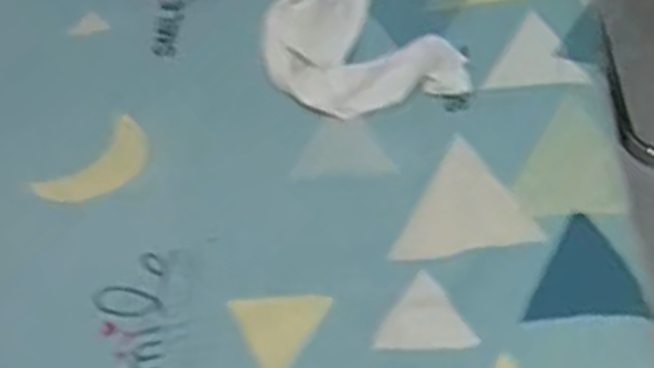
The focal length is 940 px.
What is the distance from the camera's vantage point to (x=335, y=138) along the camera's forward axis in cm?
102.5

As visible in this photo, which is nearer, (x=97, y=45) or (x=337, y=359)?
(x=337, y=359)

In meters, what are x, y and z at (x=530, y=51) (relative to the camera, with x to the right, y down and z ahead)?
(0.232, -0.151, 1.060)

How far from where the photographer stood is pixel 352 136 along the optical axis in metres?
1.023

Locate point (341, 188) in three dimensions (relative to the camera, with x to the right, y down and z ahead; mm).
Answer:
(15, 5, 995)

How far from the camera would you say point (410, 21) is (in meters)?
1.105

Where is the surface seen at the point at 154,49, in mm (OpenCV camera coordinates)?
(-206, -161, 1138)

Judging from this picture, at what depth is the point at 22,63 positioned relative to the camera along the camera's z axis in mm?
1192

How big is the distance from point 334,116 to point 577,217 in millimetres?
284

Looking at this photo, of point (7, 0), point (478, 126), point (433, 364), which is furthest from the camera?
point (7, 0)

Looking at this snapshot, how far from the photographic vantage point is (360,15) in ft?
3.642

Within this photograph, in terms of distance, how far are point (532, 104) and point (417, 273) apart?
0.241 meters

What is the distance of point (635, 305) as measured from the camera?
90.0cm

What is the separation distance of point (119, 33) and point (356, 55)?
30.7cm

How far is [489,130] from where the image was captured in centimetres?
101.9

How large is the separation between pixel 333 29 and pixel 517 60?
21.7 centimetres

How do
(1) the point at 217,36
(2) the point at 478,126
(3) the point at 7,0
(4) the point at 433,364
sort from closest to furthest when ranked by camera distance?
(4) the point at 433,364 < (2) the point at 478,126 < (1) the point at 217,36 < (3) the point at 7,0

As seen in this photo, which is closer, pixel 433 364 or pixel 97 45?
pixel 433 364

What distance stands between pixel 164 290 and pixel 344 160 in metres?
0.230

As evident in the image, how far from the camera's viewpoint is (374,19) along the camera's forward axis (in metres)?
1.107

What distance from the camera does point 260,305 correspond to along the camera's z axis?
92.1cm

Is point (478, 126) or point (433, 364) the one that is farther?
point (478, 126)

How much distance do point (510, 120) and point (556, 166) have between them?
7.3 centimetres
